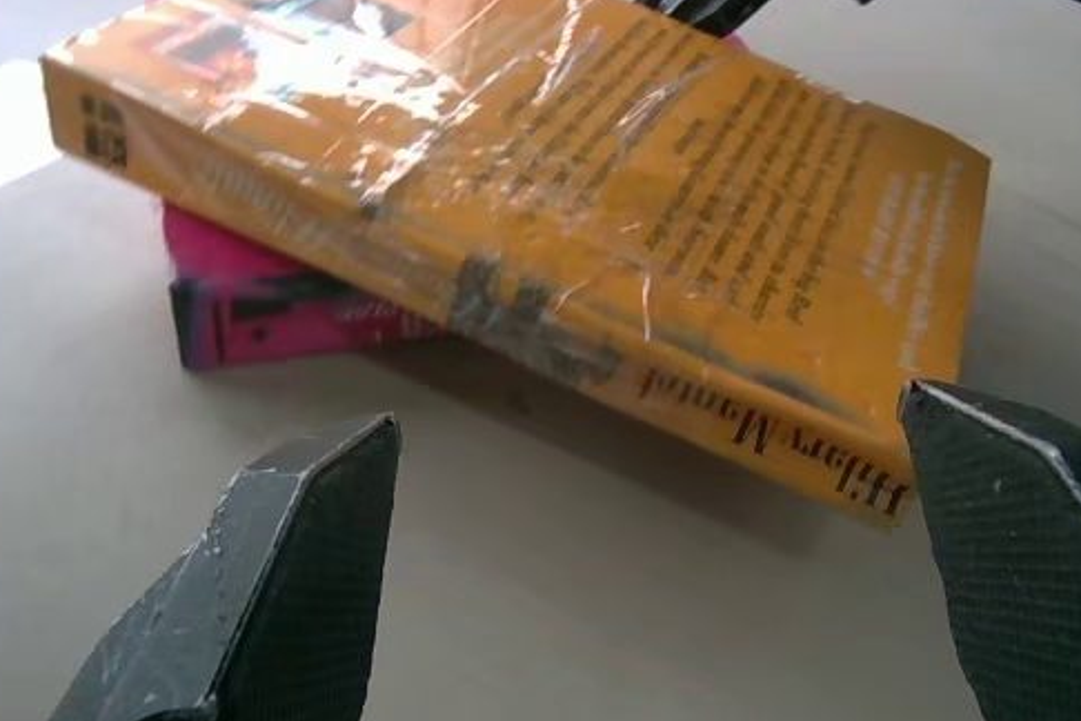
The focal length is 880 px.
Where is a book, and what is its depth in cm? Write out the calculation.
Position in the image: (728, 245)
Edges: (150, 2), (960, 349)
Span in pixels = √((960 − 150)² + (349 − 2)²) = 881 px
Real span ≈ 21.4 cm
Depth = focal length × real span ÷ span in pixels = 880 × 21.4 ÷ 881 = 21.4 cm
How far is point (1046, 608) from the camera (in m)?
0.073
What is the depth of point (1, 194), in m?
0.230
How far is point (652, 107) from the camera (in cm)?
24.0
